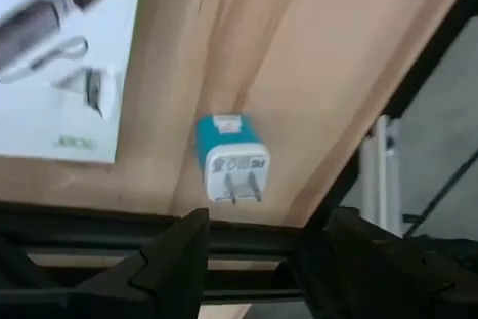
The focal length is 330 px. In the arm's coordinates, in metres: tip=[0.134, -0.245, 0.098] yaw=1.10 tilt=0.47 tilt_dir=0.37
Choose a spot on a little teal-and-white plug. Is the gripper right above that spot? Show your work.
Little teal-and-white plug: at (233, 169)
Where the gripper would land: (198, 100)
Error right in the picture ≈ 0.007 m
Error up in the picture ≈ -0.023 m
Picture right, in the arm's axes = (cos(yaw), sin(yaw)) = (cos(1.10), sin(1.10)) = (0.454, 0.891)
Picture up, in the arm's axes = (-sin(yaw), cos(yaw)) = (-0.891, 0.454)
Move = error right × picture right + error up × picture up = 0.007 × (0.454, 0.891) + (-0.023) × (-0.891, 0.454) = (0.024, -0.004) m
New position = tip + move = (0.134, -0.245) + (0.024, -0.004) = (0.158, -0.249) m
Length of the move = √(0.024² + (-0.004)²) = 0.024 m
Lined up (within 0.02 m)? 0.024 ≥ 0.02, so no
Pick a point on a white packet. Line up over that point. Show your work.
White packet: at (24, 70)
Where the gripper would land: (198, 100)
Error right in the picture ≈ -0.074 m
Error up in the picture ≈ 0.031 m
Picture right, in the arm's axes = (cos(yaw), sin(yaw)) = (cos(1.10), sin(1.10)) = (0.454, 0.891)
Picture up, in the arm's axes = (-sin(yaw), cos(yaw)) = (-0.891, 0.454)
Move = error right × picture right + error up × picture up = -0.074 × (0.454, 0.891) + 0.031 × (-0.891, 0.454) = (-0.061, -0.052) m
New position = tip + move = (0.134, -0.245) + (-0.061, -0.052) = (0.073, -0.297) m
Length of the move = √((-0.061)² + (-0.052)²) = 0.080 m
Lined up before moving (within 0.02 m)? 0.080 ≥ 0.02, so no
